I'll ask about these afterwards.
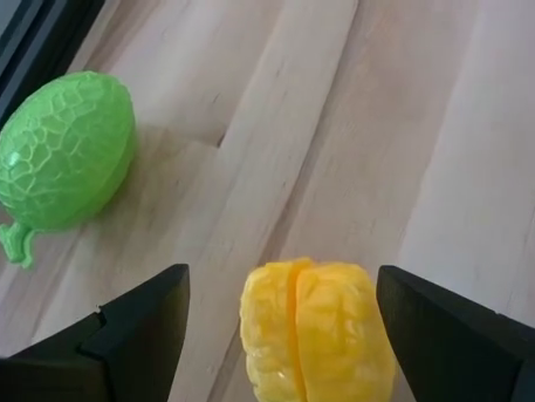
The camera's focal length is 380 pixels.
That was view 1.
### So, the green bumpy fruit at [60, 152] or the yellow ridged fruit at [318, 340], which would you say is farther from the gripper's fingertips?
the green bumpy fruit

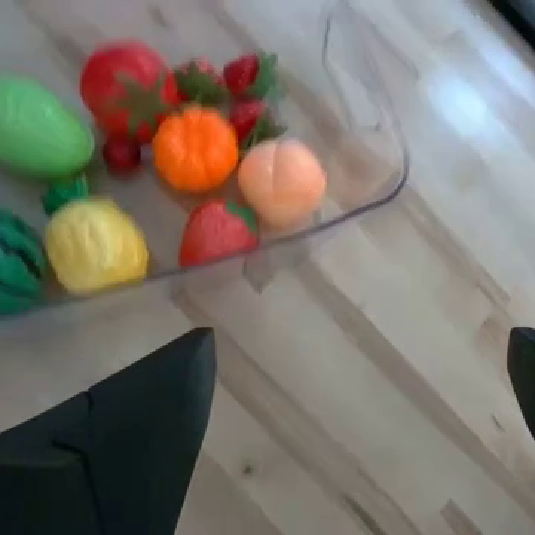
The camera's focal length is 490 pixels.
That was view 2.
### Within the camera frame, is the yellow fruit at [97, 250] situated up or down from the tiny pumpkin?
down

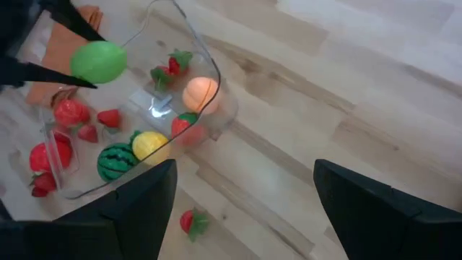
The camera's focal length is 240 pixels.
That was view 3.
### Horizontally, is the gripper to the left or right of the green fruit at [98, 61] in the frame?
right

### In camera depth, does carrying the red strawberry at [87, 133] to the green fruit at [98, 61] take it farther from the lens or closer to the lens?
closer

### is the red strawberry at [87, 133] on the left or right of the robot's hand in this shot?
left

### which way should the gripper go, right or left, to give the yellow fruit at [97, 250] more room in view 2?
right

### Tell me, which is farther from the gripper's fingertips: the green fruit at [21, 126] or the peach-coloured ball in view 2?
the green fruit

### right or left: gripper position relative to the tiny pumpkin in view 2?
right

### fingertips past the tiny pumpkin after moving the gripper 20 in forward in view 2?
yep

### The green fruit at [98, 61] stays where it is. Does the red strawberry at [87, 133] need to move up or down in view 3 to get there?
up

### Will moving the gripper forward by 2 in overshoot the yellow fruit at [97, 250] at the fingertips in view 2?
nope

